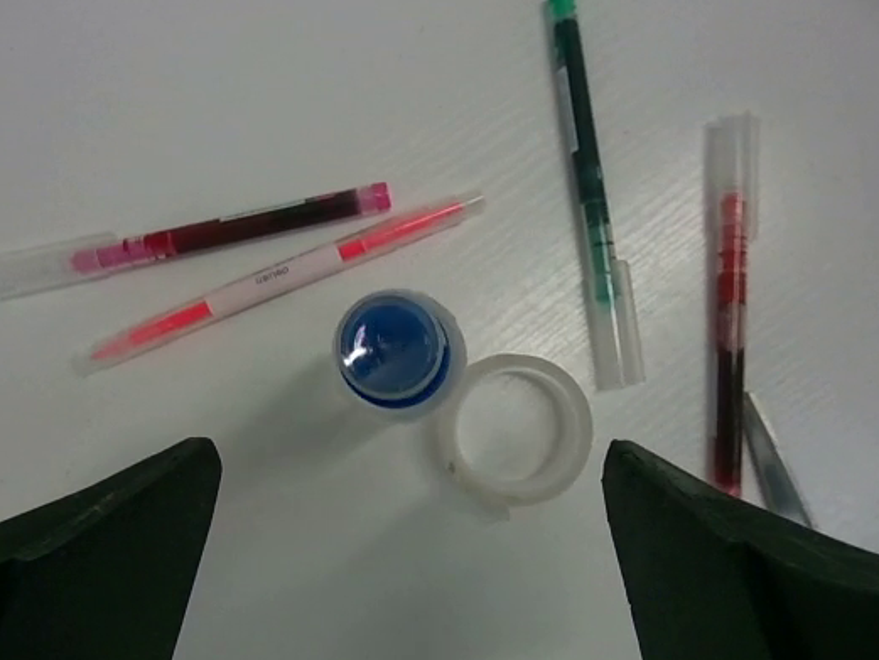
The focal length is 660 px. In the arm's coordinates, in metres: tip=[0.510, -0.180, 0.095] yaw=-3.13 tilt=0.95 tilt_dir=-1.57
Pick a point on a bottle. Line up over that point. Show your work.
Bottle: at (392, 348)
Where the gripper would land: (414, 441)
Error right in the picture ~ -0.002 m
Error up in the picture ~ 0.020 m
Picture right, in the arm's axes = (cos(yaw), sin(yaw)) = (cos(-3.13), sin(-3.13)) = (-1.000, -0.012)
Picture up, in the arm's axes = (-sin(yaw), cos(yaw)) = (0.012, -1.000)
Move = error right * picture right + error up * picture up = -0.002 * (-1.000, -0.012) + 0.020 * (0.012, -1.000) = (0.002, -0.020) m
Target = tip + move = (0.510, -0.180) + (0.002, -0.020) = (0.512, -0.200) m
Length of the move = sqrt(0.002**2 + (-0.020)**2) = 0.02010 m
Lined up before moving (within 0.02 m)? 0.02010 >= 0.02, so no
